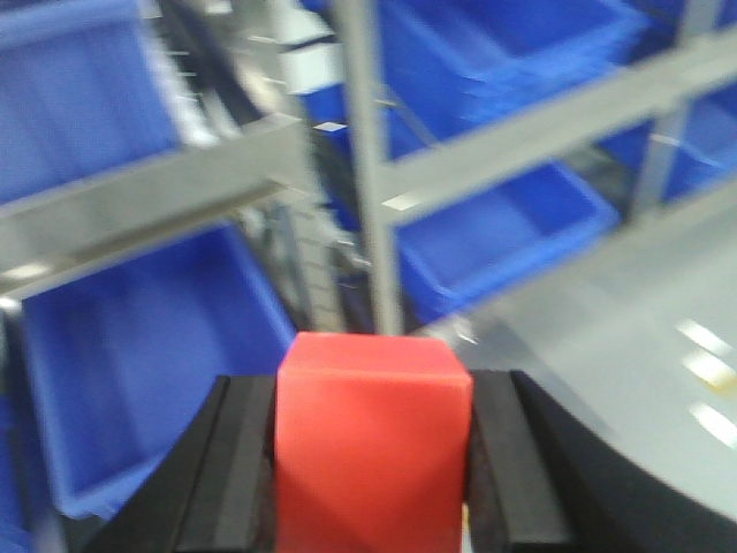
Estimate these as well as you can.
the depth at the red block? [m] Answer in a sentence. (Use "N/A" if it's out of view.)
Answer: The estimated depth of the red block from the camera is 0.095m.
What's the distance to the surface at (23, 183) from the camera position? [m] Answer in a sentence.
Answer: The scene depth at the surface at (23, 183) is 0.527m.
